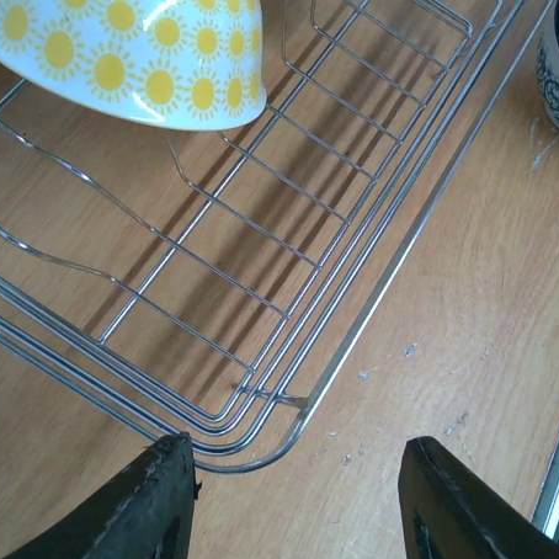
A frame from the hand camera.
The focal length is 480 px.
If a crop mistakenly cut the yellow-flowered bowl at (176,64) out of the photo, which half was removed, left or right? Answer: left
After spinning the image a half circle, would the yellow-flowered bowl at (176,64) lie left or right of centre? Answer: right
